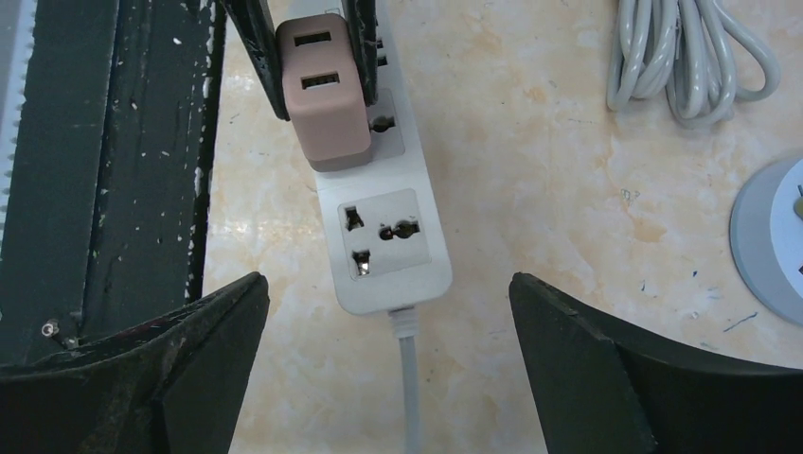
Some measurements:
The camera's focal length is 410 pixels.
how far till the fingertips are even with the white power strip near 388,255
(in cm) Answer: Around 1.6 cm forward.
